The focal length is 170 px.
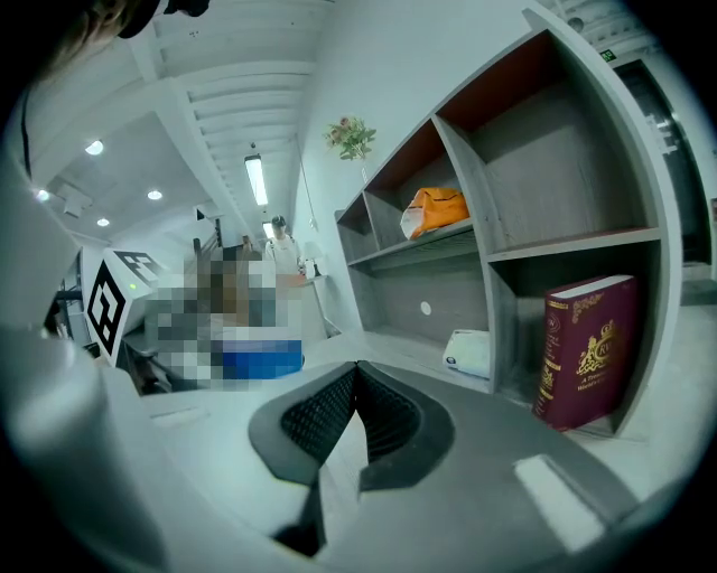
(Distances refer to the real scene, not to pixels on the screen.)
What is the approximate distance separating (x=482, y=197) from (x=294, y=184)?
274.3cm

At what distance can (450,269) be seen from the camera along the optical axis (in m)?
0.444

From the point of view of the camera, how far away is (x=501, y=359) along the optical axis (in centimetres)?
26.0

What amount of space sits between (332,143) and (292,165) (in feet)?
7.147

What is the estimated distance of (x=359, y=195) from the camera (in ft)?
1.764

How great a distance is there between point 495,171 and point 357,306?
717 mm

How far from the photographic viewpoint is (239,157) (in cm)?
169.6

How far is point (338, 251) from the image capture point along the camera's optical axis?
129.3 cm

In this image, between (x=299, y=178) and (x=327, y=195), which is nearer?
(x=327, y=195)

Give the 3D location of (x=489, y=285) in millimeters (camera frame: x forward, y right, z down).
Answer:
(239, 215, 6)

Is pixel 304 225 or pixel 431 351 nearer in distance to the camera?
pixel 431 351

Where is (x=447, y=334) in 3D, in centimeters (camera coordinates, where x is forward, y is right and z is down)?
(50.8, 29.3, 17.0)

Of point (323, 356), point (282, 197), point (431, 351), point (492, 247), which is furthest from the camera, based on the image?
point (282, 197)

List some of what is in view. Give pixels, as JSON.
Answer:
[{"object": "dark red book", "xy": [583, 353]}]

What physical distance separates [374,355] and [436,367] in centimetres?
22.6

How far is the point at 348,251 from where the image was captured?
2.653ft

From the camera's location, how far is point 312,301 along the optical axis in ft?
4.241

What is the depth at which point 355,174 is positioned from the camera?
2.648ft
